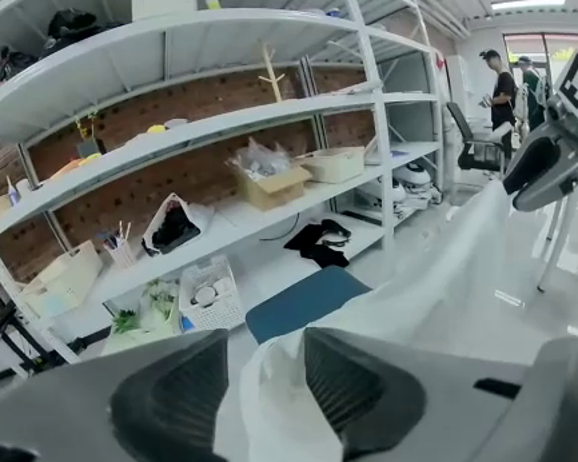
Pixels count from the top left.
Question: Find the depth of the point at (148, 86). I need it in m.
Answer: Maybe 0.843 m.

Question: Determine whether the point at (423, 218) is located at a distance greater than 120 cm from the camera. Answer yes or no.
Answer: Yes.

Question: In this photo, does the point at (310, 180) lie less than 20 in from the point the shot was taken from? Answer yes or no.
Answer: No.

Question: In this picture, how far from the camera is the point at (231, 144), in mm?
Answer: 1272 mm or so.

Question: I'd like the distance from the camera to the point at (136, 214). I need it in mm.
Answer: 1063 mm or so.

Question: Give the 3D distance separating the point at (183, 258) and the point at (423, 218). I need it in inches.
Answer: About 73.4 in, straight-line.

